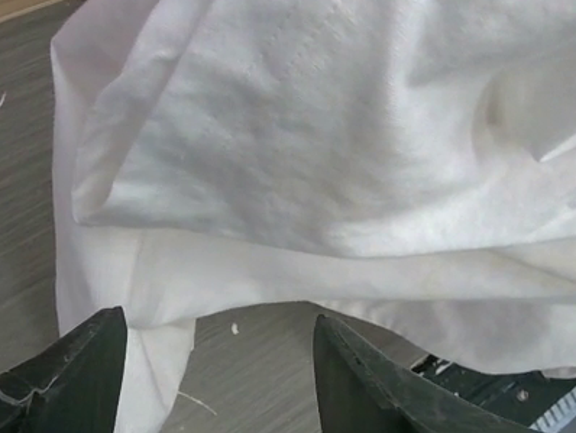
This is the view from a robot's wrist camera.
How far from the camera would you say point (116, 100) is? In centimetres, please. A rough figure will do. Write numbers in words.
Fourteen centimetres
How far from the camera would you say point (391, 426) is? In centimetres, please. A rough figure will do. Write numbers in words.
Eight centimetres
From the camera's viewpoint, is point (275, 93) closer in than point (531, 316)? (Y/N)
Y
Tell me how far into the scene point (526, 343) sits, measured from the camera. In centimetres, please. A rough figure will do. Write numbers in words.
Thirty-seven centimetres
